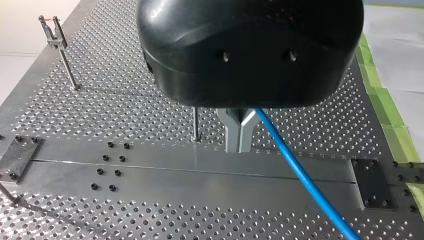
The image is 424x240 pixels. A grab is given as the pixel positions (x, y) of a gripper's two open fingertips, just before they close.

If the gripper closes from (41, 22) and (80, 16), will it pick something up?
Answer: No

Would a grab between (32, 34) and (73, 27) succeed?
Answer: Yes

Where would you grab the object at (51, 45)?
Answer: [[43, 40], [62, 24]]

